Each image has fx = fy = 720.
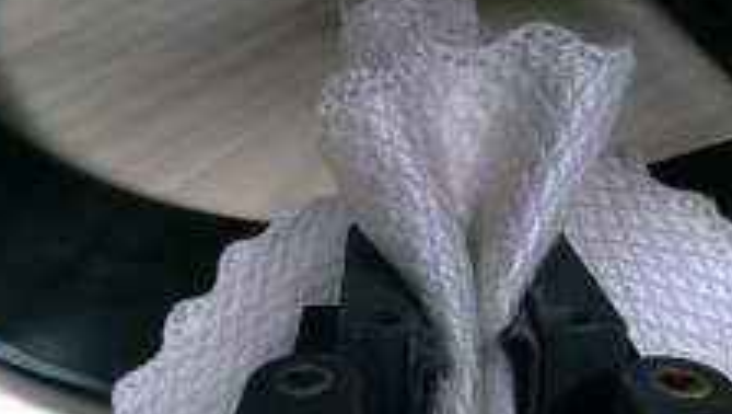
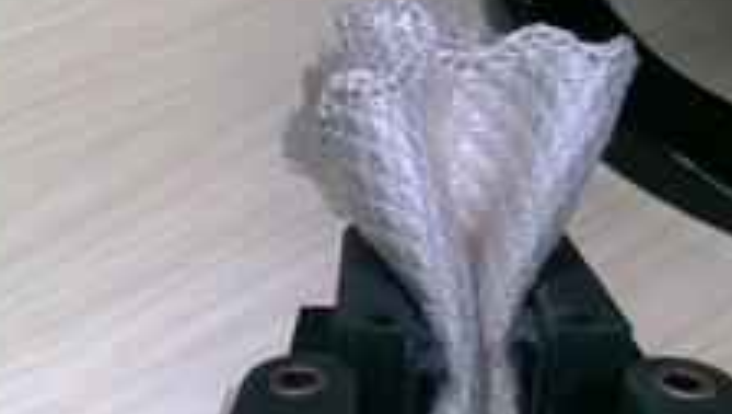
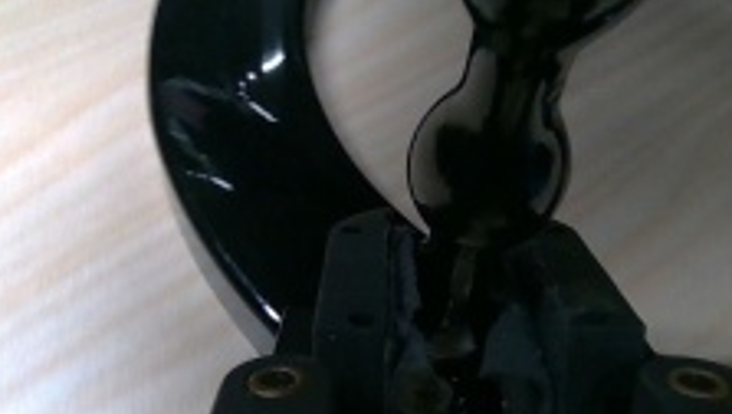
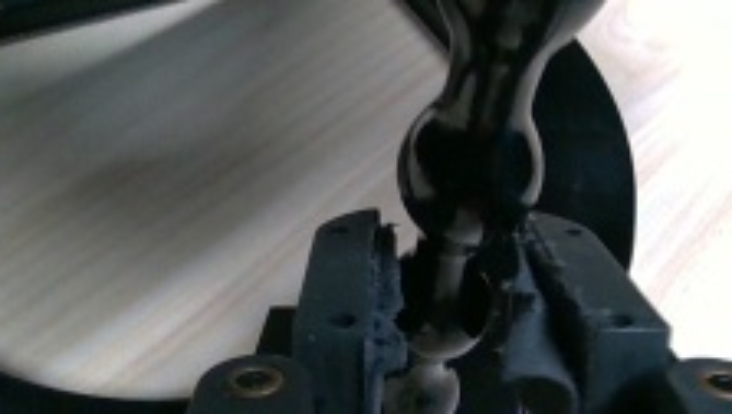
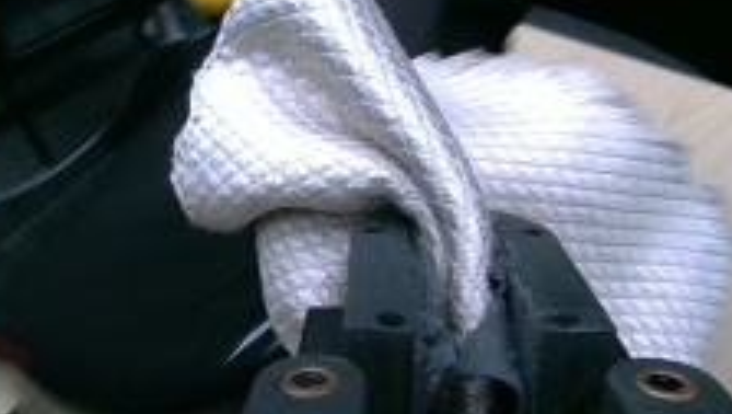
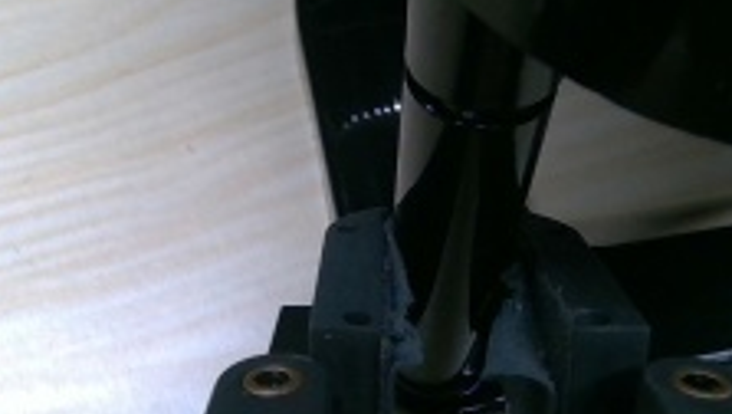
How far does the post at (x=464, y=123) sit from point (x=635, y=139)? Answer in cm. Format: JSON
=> {"value_cm": 11.1}
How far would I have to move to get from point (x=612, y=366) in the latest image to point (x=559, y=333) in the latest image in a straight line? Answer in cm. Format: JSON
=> {"value_cm": 0.7}
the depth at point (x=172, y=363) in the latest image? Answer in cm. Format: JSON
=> {"value_cm": 13.8}
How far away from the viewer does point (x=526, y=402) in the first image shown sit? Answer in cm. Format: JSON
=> {"value_cm": 7.9}
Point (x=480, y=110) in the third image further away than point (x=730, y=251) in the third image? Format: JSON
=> {"value": false}
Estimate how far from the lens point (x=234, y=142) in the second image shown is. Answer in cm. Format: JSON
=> {"value_cm": 23.3}
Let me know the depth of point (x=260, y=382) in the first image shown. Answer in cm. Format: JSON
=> {"value_cm": 7.0}
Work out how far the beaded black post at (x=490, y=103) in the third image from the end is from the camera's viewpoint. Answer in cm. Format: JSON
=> {"value_cm": 8.7}
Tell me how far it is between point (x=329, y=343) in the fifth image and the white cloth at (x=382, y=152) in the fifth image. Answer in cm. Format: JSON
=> {"value_cm": 3.1}
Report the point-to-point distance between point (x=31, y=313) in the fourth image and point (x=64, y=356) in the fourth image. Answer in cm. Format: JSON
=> {"value_cm": 1.7}
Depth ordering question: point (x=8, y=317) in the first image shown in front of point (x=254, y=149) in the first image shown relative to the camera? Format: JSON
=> {"value": true}
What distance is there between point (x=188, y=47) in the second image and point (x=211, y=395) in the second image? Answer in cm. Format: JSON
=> {"value_cm": 13.7}
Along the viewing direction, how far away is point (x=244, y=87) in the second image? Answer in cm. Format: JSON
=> {"value_cm": 25.0}
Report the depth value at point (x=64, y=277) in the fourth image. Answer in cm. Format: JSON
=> {"value_cm": 19.6}
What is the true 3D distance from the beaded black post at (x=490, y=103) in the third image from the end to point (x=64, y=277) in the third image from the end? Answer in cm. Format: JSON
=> {"value_cm": 15.0}
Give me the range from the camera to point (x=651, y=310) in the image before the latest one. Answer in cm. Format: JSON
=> {"value_cm": 10.8}
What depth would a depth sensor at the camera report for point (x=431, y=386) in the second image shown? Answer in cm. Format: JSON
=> {"value_cm": 8.4}
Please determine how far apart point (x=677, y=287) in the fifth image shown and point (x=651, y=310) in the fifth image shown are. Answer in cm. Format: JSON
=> {"value_cm": 0.6}
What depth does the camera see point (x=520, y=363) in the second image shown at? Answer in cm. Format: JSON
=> {"value_cm": 8.4}
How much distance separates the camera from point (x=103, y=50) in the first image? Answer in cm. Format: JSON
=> {"value_cm": 17.3}
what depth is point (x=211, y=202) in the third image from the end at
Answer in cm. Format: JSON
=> {"value_cm": 21.5}
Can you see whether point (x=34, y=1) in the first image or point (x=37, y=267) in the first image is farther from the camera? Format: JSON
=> {"value": "point (x=34, y=1) in the first image"}
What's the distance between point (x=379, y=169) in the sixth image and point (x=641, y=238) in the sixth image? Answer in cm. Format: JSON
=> {"value_cm": 6.0}
